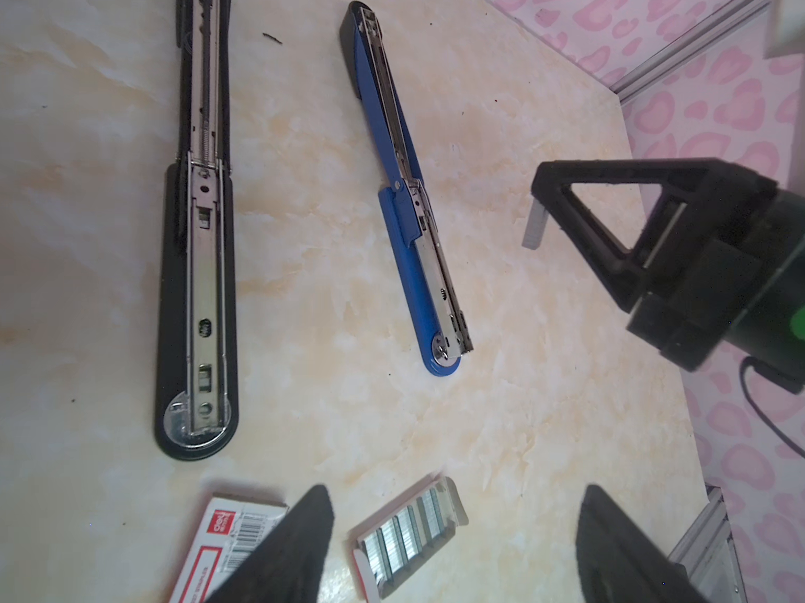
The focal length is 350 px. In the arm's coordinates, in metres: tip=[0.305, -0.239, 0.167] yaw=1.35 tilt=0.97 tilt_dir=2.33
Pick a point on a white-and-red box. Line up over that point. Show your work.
White-and-red box: pixel (237, 521)
Where the gripper would land: (282, 457)
Offset right in the image: about -0.021 m
Offset up in the image: about -0.026 m
Image right, in the arm's axes = (cos(yaw), sin(yaw)) = (cos(1.35), sin(1.35)) = (0.219, 0.976)
Image up, in the arm's axes = (-sin(yaw), cos(yaw)) = (-0.976, 0.219)
Move = offset right * image right + offset up * image up = -0.021 * (0.219, 0.976) + (-0.026) * (-0.976, 0.219) = (0.021, -0.026) m
Target = tip + move = (0.305, -0.239) + (0.021, -0.026) = (0.326, -0.265) m
Distance to move = sqrt(0.021^2 + (-0.026)^2) = 0.033 m
Lined up to begin with (within 0.02 m)? 0.033 >= 0.02, so no
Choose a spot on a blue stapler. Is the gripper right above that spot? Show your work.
Blue stapler: pixel (440, 323)
Where the gripper would land: (282, 457)
Offset right in the image: about 0.098 m
Offset up in the image: about 0.088 m
Image right, in the arm's axes = (cos(yaw), sin(yaw)) = (cos(1.35), sin(1.35)) = (0.219, 0.976)
Image up, in the arm's axes = (-sin(yaw), cos(yaw)) = (-0.976, 0.219)
Move = offset right * image right + offset up * image up = 0.098 * (0.219, 0.976) + 0.088 * (-0.976, 0.219) = (-0.064, 0.115) m
Target = tip + move = (0.305, -0.239) + (-0.064, 0.115) = (0.241, -0.124) m
Distance to move = sqrt((-0.064)^2 + 0.115^2) = 0.132 m
Lined up (within 0.02 m)? 0.132 >= 0.02, so no
